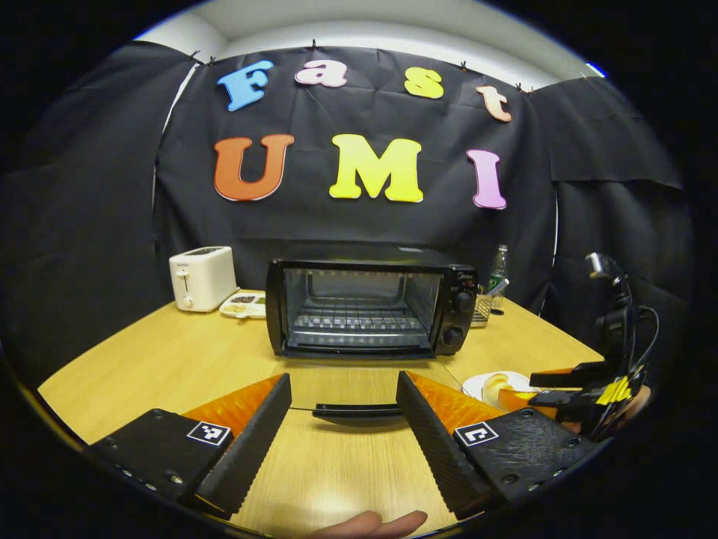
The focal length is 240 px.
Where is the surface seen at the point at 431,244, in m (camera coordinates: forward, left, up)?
(0.847, -0.269, 0.105)

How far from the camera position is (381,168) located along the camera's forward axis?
0.791 metres

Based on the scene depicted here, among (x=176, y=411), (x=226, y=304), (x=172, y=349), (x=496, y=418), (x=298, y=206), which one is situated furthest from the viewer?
(x=298, y=206)

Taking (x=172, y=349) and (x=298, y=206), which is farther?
(x=298, y=206)

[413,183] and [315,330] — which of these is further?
[413,183]

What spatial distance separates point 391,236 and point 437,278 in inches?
18.45

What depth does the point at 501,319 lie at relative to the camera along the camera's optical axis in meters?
0.582

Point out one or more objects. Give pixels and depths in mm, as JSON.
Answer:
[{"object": "white toaster", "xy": [201, 277], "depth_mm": 493}, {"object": "plate", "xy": [479, 385], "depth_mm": 313}, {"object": "small dish", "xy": [243, 304], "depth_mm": 557}, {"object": "handle", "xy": [357, 410], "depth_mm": 229}, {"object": "black electric oven", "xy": [366, 307], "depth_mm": 534}]

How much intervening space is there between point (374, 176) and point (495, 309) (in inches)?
25.63

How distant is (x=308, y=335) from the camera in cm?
39.5

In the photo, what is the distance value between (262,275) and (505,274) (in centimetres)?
82.1

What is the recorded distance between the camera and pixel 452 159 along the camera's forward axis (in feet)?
2.662

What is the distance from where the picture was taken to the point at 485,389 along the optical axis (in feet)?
0.927

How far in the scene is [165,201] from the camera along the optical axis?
690 millimetres

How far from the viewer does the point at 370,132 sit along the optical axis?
0.766 meters

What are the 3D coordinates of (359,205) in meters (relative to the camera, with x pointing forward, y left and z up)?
(0.802, -0.003, 0.252)

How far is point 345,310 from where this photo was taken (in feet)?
1.670

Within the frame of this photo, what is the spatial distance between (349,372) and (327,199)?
63.8 cm
